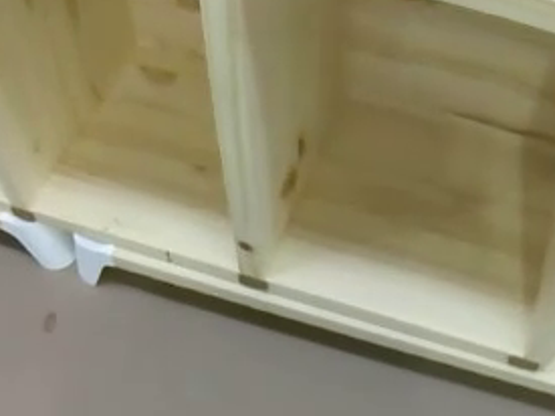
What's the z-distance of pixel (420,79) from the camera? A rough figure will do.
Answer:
Roughly 0.54 m.
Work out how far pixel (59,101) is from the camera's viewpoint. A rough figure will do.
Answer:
Its depth is about 0.53 m.
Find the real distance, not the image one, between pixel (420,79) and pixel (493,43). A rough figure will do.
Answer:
Estimated: 0.07 m.
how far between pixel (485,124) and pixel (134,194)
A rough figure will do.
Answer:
Somewhere around 0.27 m.
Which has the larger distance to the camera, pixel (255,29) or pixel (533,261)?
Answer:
Farther: pixel (533,261)
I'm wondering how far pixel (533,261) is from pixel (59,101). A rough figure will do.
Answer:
About 0.36 m.
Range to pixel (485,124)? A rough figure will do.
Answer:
It's 0.55 m away.
